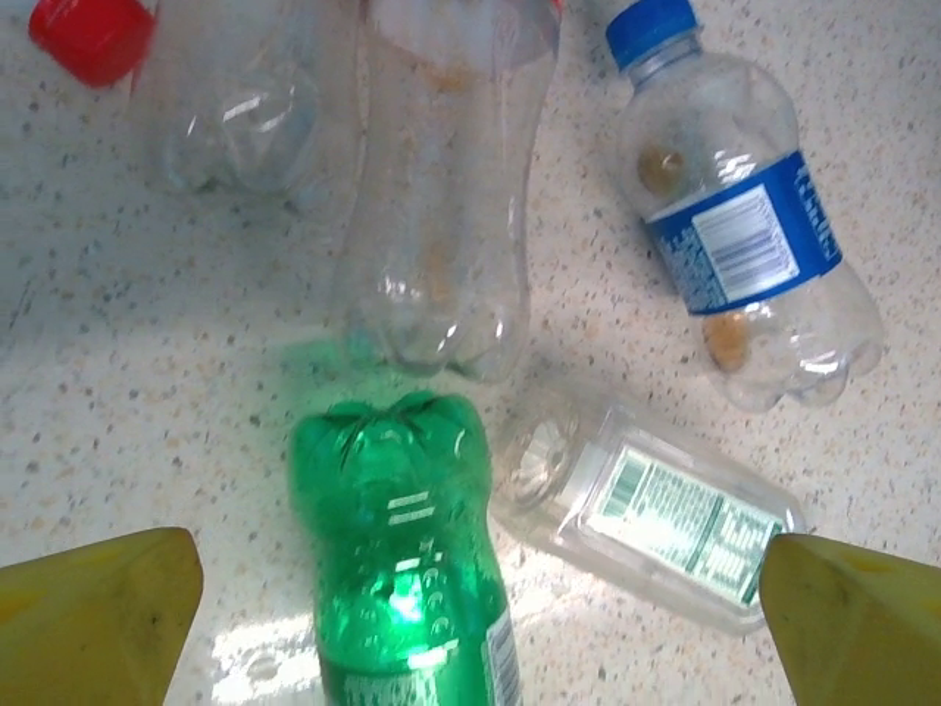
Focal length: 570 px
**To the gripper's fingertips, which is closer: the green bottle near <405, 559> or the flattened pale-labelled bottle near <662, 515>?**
The green bottle

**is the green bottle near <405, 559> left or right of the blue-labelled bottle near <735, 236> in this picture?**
Left

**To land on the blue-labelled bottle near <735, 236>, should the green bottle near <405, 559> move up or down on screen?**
Up

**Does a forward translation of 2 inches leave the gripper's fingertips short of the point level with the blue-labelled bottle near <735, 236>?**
Yes

